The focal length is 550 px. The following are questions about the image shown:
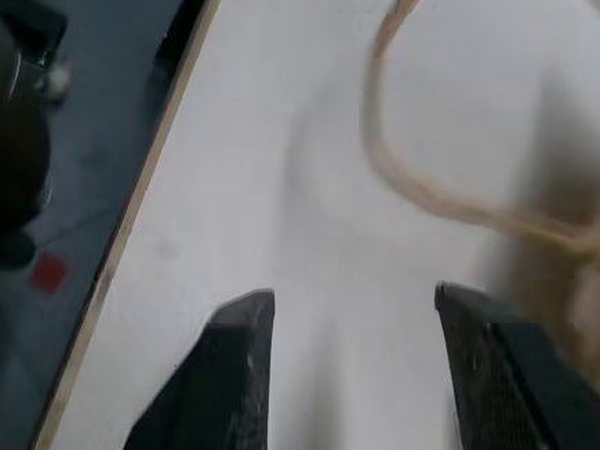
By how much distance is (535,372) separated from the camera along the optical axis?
0.07m

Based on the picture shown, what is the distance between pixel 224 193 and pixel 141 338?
4.6 centimetres

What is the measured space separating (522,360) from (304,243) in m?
0.10

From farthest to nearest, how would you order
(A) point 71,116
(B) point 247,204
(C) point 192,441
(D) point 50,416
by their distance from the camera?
(A) point 71,116 → (B) point 247,204 → (D) point 50,416 → (C) point 192,441

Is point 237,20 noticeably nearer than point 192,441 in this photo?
No

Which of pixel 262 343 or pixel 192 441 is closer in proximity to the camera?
pixel 192 441

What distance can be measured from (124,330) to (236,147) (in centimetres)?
6.2

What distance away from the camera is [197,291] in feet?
0.46

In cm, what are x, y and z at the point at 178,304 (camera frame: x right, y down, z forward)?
(-3.1, 2.0, 13.6)

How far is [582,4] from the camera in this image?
0.928 ft

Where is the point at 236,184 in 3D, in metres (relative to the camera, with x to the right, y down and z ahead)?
(-0.018, -0.011, 0.156)

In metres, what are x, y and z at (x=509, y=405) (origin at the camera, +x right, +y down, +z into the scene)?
(0.026, 0.022, 0.066)

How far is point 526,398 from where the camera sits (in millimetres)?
63

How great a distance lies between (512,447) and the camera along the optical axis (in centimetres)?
6.5

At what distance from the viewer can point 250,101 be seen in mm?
167

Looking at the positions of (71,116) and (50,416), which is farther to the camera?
(71,116)

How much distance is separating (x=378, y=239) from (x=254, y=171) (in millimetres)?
44

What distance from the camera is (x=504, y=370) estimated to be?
68mm

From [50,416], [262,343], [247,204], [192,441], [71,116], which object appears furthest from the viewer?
[71,116]

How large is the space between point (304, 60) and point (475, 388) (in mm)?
131

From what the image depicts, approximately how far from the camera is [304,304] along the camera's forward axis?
0.495 feet

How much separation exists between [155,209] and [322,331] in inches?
2.20

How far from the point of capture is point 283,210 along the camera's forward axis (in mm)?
160
